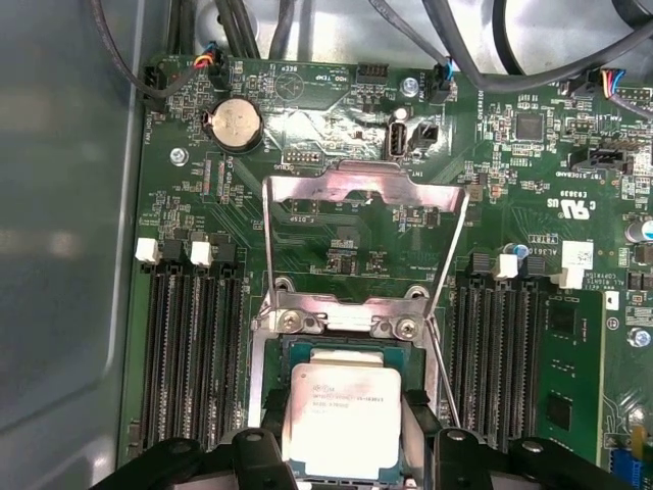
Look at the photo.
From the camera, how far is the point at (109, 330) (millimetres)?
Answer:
Roughly 158 mm from the viewpoint.
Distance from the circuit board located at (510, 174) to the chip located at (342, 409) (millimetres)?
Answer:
Looks like 118 mm.
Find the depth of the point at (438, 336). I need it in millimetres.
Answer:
Depth: 164 mm.
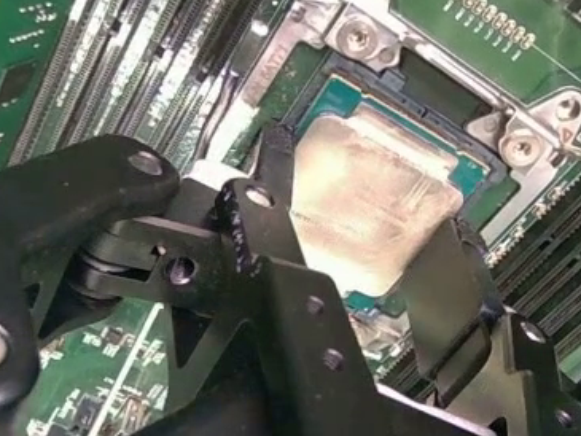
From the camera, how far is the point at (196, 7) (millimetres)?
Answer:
Roughly 137 mm from the viewpoint.
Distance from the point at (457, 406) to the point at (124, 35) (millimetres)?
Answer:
Looks like 103 mm.
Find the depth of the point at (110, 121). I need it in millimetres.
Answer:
Depth: 151 mm.
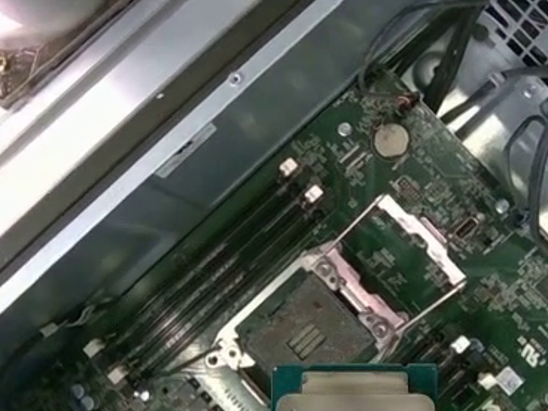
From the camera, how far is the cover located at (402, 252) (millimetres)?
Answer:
Roughly 333 mm from the viewpoint.
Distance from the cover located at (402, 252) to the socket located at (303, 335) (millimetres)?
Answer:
Looks like 74 mm.
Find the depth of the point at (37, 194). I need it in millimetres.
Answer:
Depth: 382 mm.
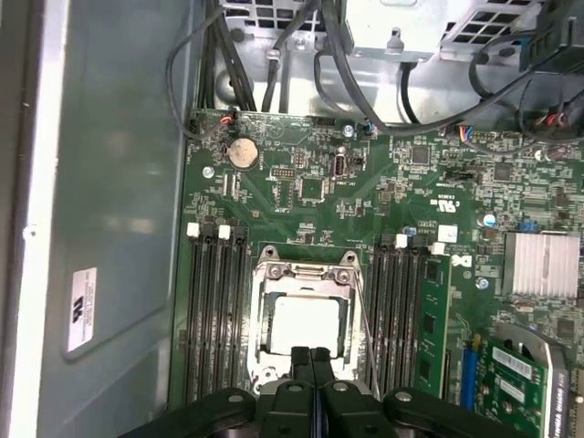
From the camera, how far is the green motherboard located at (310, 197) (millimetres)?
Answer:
Roughly 250 mm from the viewpoint.
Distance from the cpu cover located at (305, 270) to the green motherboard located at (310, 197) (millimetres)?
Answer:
Looks like 50 mm.
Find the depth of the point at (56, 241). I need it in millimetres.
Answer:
Depth: 105 mm.
